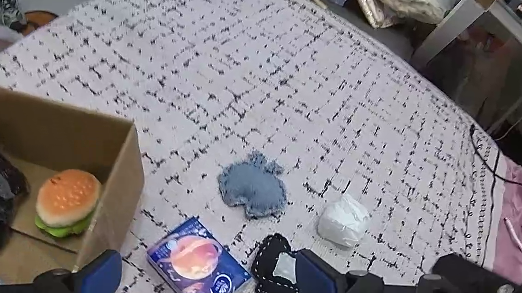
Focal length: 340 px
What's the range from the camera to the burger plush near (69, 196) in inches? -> 9.7
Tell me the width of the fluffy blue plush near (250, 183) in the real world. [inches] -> 2.3
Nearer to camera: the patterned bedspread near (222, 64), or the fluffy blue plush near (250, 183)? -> fluffy blue plush
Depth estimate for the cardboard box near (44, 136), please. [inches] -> 10.1
